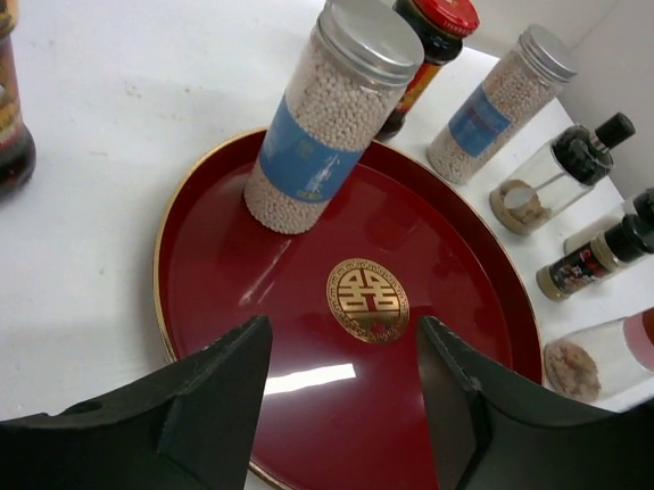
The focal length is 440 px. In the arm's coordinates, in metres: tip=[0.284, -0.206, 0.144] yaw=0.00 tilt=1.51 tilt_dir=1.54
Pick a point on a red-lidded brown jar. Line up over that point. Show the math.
Red-lidded brown jar: pixel (18, 159)
Going straight down, the gripper lands at: (233, 428)
Offset right in the picture: about -0.142 m
Offset up in the picture: about 0.113 m
Picture right, in the arm's axes = (cos(yaw), sin(yaw)) = (cos(0.00), sin(0.00)) = (1.000, 0.000)
Picture up, in the arm's axes = (-sin(yaw), cos(yaw)) = (0.000, 1.000)
Move = offset right * picture right + offset up * picture up = -0.142 * (1.000, 0.000) + 0.113 * (0.000, 1.000) = (-0.142, 0.113) m
New position = tip + move = (0.284, -0.206) + (-0.142, 0.113) = (0.142, -0.093) m
Length of the move = sqrt((-0.142)^2 + 0.113^2) = 0.181 m
Lined up already (within 0.02 m)? 0.181 >= 0.02, so no
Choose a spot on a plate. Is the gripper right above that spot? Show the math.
Plate: pixel (398, 250)
Going straight down, the gripper lands at: (233, 428)
Offset right in the picture: about 0.113 m
Offset up in the picture: about 0.161 m
Picture right, in the arm's axes = (cos(yaw), sin(yaw)) = (cos(0.00), sin(0.00)) = (1.000, 0.000)
Picture up, in the arm's axes = (-sin(yaw), cos(yaw)) = (0.000, 1.000)
Move = offset right * picture right + offset up * picture up = 0.113 * (1.000, 0.000) + 0.161 * (0.000, 1.000) = (0.113, 0.161) m
New position = tip + move = (0.284, -0.206) + (0.113, 0.161) = (0.397, -0.045) m
Length of the move = sqrt(0.113^2 + 0.161^2) = 0.197 m
Lined up (within 0.02 m)? 0.197 >= 0.02, so no
